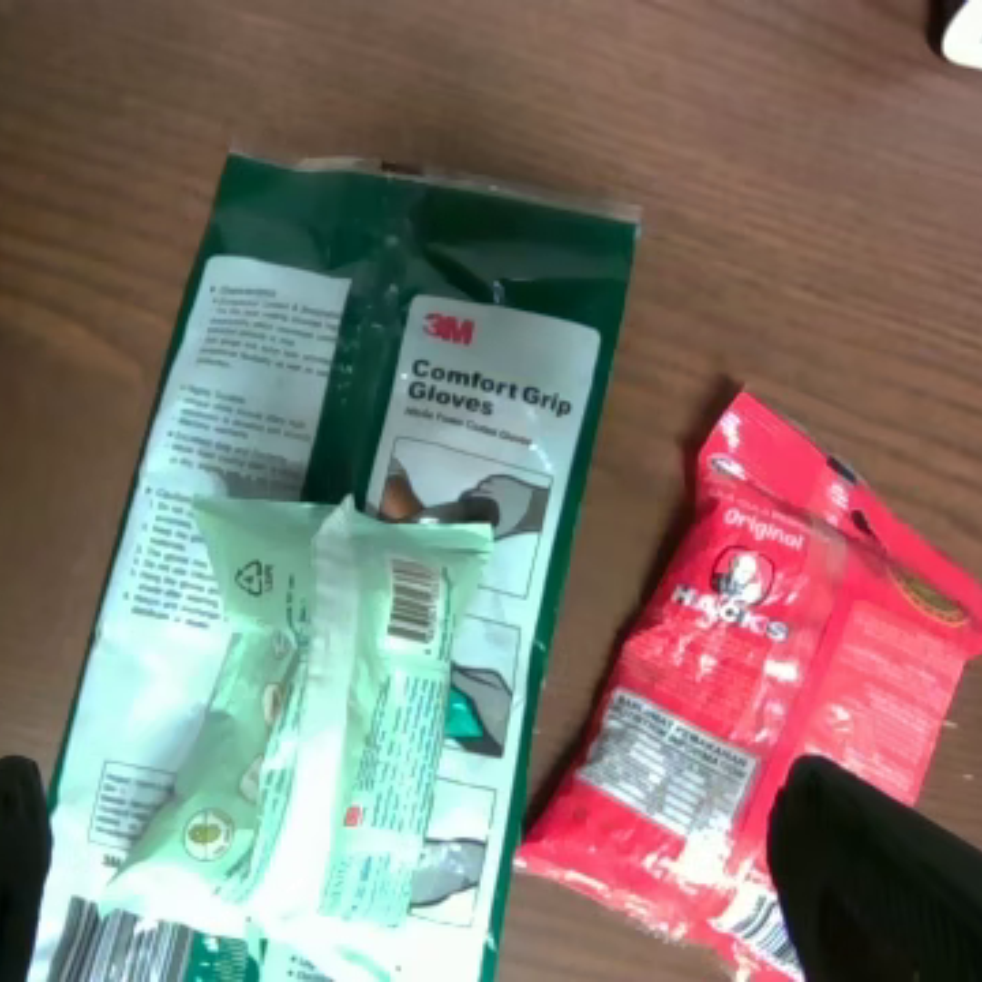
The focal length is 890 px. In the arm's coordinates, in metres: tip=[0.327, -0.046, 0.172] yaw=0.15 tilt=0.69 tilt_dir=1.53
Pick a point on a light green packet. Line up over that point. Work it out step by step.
Light green packet: at (276, 849)
Spot straight below the gripper: (316, 740)
Gap right in the picture ≈ -0.009 m
Gap up in the picture ≈ -0.026 m
Picture right, in the arm's axes = (cos(yaw), sin(yaw)) = (cos(0.15), sin(0.15)) = (0.989, 0.149)
Picture up, in the arm's axes = (-sin(yaw), cos(yaw)) = (-0.149, 0.989)
Move = gap right · picture right + gap up · picture up = -0.009 · (0.989, 0.149) + (-0.026) · (-0.149, 0.989) = (-0.005, -0.027) m
New position = tip + move = (0.327, -0.046) + (-0.005, -0.027) = (0.322, -0.073) m
Length of the move = √((-0.005)² + (-0.027)²) = 0.027 m
Already lined up (within 0.02 m)? 0.027 ≥ 0.02, so no
